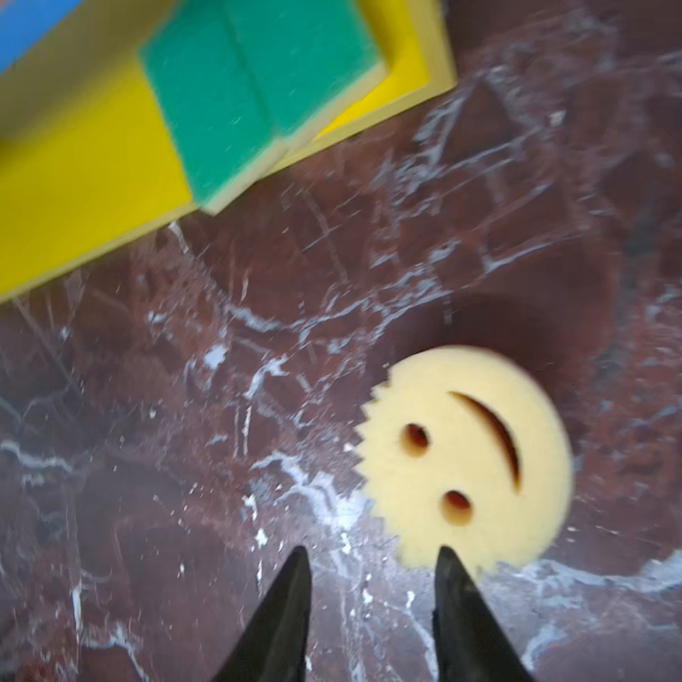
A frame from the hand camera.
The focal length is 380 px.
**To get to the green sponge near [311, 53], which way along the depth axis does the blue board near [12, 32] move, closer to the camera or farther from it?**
farther

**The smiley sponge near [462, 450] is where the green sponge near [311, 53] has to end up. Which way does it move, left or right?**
right

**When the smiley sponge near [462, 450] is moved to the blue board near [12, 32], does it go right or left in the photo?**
left

